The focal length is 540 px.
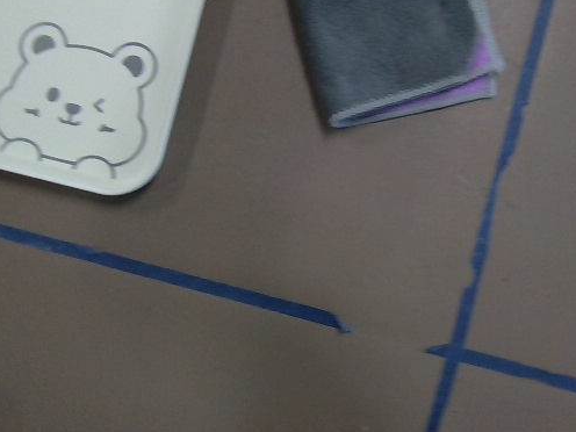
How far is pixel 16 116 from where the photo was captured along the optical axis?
0.391m

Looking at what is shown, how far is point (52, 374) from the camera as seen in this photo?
38.7 cm

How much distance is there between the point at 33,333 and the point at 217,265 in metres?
0.138

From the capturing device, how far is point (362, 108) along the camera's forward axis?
0.359 m

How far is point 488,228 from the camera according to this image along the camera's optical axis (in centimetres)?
36.8

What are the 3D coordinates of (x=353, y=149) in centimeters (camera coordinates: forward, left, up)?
(37.5, -4.6, 4.7)

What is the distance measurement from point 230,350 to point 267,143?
0.147m

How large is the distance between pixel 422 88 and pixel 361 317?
16.3cm

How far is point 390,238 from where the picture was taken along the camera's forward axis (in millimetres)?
373

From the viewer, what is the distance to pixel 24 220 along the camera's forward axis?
1.281 ft

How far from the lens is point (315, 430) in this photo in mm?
375

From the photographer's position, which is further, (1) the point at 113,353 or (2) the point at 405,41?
(1) the point at 113,353

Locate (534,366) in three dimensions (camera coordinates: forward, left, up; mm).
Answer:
(365, -168, -103)

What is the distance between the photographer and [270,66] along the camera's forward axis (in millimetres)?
380

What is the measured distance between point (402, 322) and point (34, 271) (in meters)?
0.261

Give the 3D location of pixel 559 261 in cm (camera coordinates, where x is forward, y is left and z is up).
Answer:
(36.4, -18.7, -3.2)

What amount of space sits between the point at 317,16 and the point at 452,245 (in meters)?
0.183

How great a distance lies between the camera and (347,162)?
0.375m

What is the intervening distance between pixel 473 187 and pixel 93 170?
26.8cm
